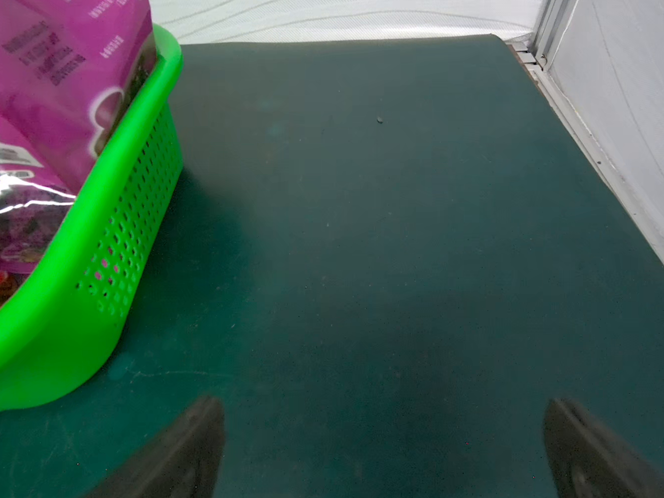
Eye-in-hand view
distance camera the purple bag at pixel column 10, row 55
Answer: 0.159 m
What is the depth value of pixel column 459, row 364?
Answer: 0.211 m
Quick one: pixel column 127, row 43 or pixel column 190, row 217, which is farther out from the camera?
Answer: pixel column 190, row 217
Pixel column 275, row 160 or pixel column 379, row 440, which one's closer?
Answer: pixel column 379, row 440
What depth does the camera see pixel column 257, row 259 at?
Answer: 0.264 m
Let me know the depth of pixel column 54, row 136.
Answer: 0.172 m
